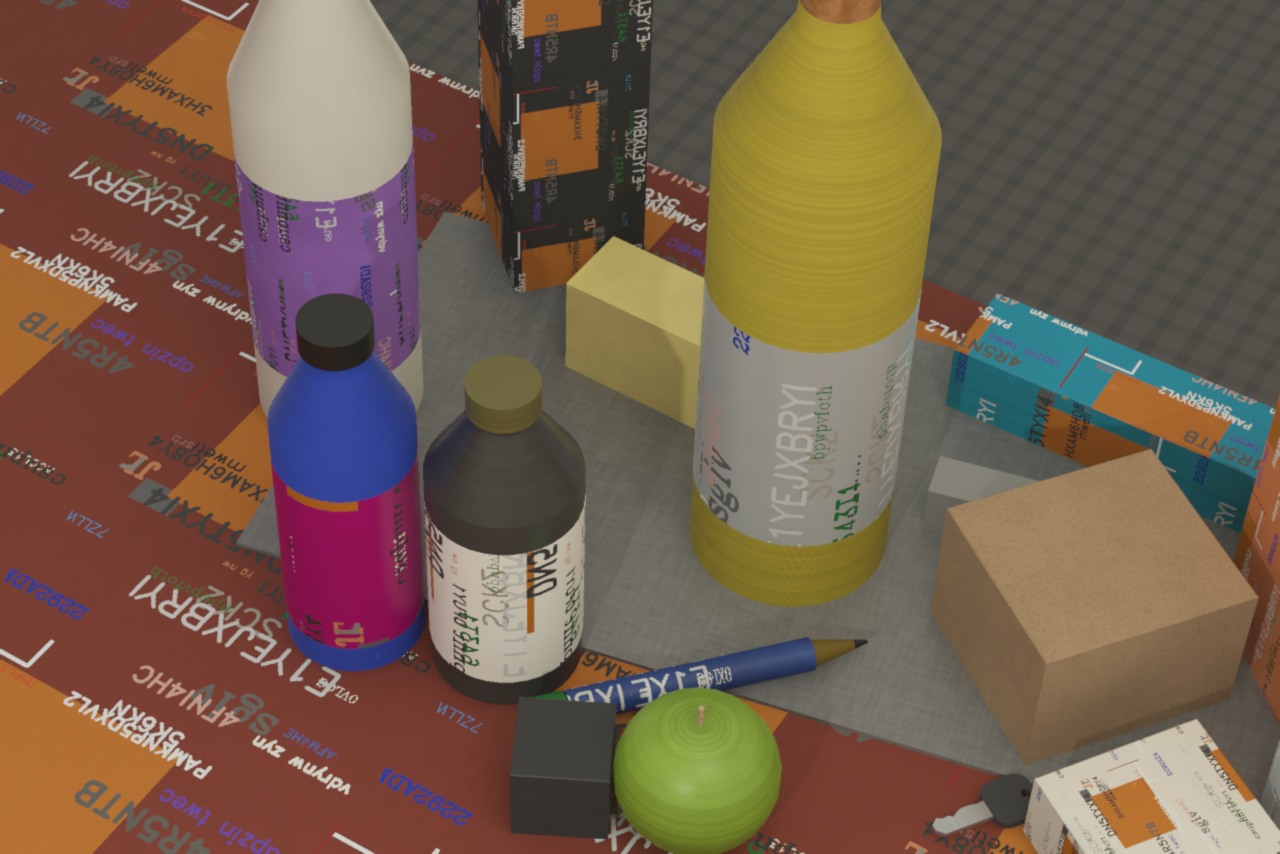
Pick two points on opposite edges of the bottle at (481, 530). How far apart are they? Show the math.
Real span ≈ 6.4 cm
Edge pixels: (425, 530), (584, 530)
Span in pixels = 584 - 425 = 159 px
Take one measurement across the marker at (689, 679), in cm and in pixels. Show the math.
Real span ≈ 12.3 cm
Edge pixels: (591, 701), (867, 641)
Span in pixels = √((867 - 591)² + (701 - 641)²) = 282 px
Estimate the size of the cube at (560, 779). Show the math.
Real span ≈ 5.4 cm
Edge pixels: (557, 835), (566, 700)
Span in pixels = √((566 - 557)² + (835 - 700)²) = 135 px
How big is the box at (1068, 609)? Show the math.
Real span ≈ 12.3 cm
Edge pixels: (952, 647), (1229, 558)
Span in pixels = √((1229 - 952)² + (647 - 558)²) = 291 px
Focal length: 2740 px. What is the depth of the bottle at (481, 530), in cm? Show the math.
Depth = focal length × real span / span in pixels = 2740 × 6.4 / 159 = 110.3 cm
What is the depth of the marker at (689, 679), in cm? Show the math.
Depth = focal length × real span / span in pixels = 2740 × 12.3 / 282 = 119.5 cm
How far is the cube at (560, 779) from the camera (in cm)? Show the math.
Depth = focal length × real span / span in pixels = 2740 × 5.4 / 135 = 109.6 cm
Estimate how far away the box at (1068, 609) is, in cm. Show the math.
Depth = focal length × real span / span in pixels = 2740 × 12.3 / 291 = 115.8 cm
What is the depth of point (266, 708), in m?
1.15
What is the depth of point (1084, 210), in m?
2.64
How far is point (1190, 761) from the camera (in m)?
1.09
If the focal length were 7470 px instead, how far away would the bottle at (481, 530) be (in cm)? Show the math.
Depth = focal length × real span / span in pixels = 7470 × 6.4 / 159 = 300.7 cm
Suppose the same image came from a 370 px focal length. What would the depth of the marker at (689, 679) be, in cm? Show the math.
Depth = focal length × real span / span in pixels = 370 × 12.3 / 282 = 16.1 cm
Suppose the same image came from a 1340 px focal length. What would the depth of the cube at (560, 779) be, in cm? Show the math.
Depth = focal length × real span / span in pixels = 1340 × 5.4 / 135 = 53.6 cm
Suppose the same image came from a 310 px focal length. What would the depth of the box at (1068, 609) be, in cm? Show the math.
Depth = focal length × real span / span in pixels = 310 × 12.3 / 291 = 13.1 cm
